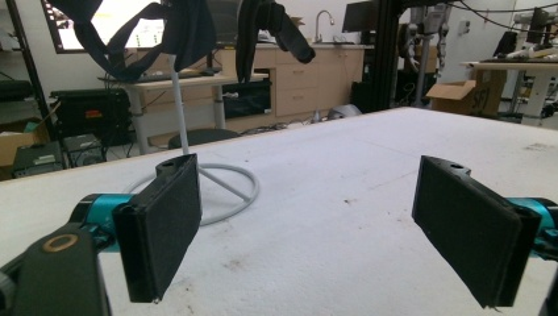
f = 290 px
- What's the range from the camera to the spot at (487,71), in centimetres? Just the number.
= 204.6
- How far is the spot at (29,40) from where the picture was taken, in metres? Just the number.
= 2.263
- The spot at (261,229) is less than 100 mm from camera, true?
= No.
